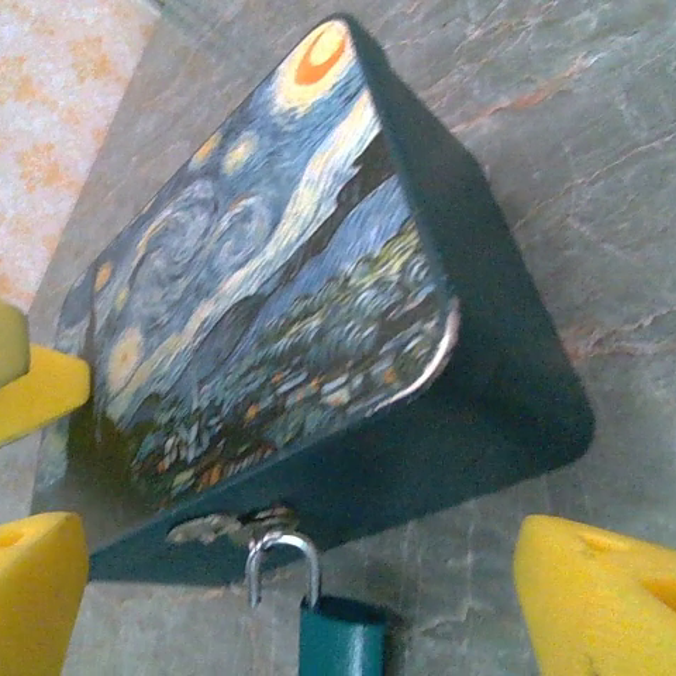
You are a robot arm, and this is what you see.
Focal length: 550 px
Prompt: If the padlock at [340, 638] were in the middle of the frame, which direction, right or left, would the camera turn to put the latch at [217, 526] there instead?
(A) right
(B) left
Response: B

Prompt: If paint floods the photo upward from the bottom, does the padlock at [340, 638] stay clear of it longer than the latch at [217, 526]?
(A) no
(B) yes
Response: A

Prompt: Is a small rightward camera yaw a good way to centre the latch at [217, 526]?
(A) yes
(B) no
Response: B

